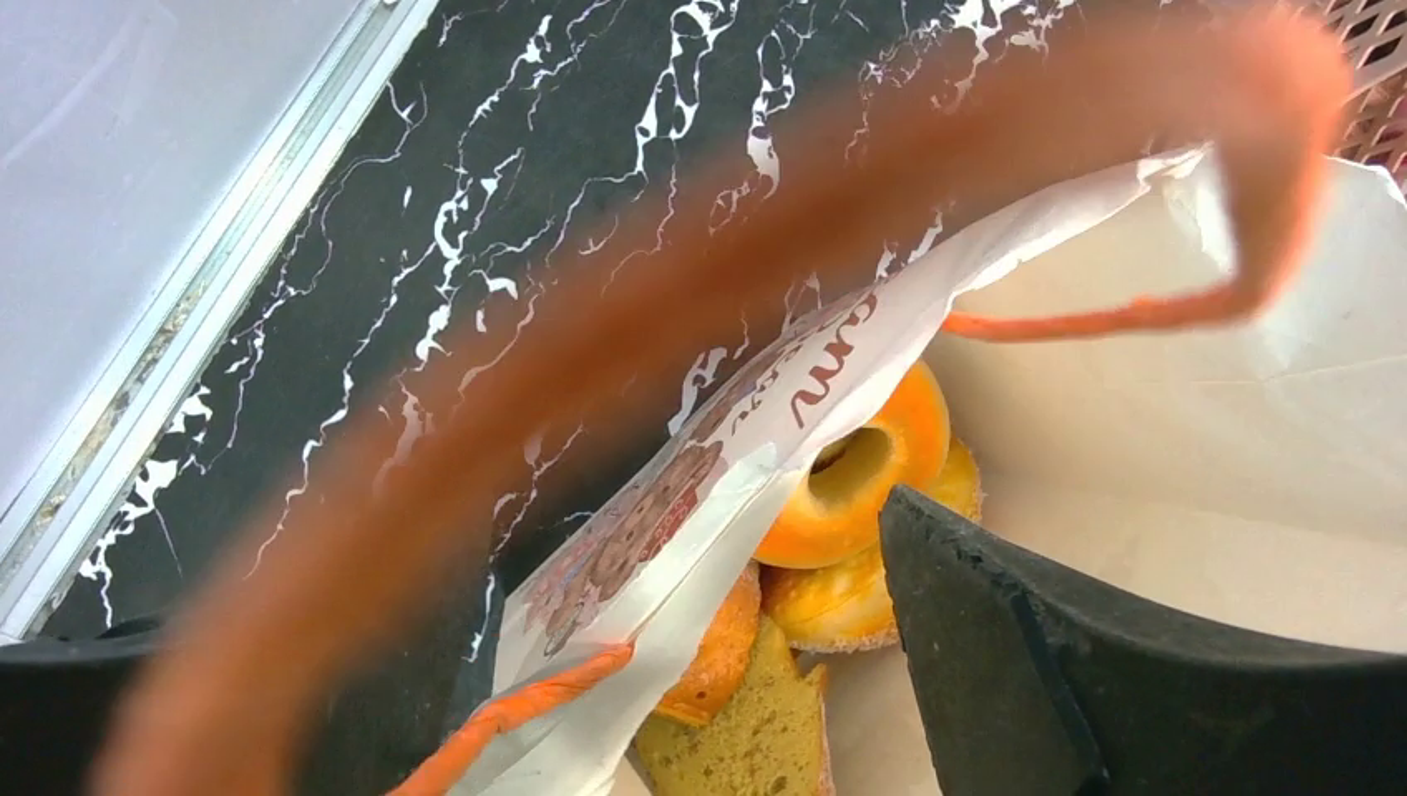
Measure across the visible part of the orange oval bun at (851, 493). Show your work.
Actual size ≈ 8.6 cm
Edges: (784, 566), (942, 396)
Size in the image = √((942 − 784)² + (566 − 396)²) = 232 px
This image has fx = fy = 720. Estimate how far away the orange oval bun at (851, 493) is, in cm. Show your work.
Depth = focal length × actual size ÷ size in the image = 720 × 8.6 ÷ 232 = 26.7 cm
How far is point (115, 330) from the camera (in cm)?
33.1
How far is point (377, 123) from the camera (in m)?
0.345
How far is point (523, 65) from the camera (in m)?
0.357
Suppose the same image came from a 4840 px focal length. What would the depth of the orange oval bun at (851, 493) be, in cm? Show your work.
Depth = focal length × actual size ÷ size in the image = 4840 × 8.6 ÷ 232 = 179.4 cm
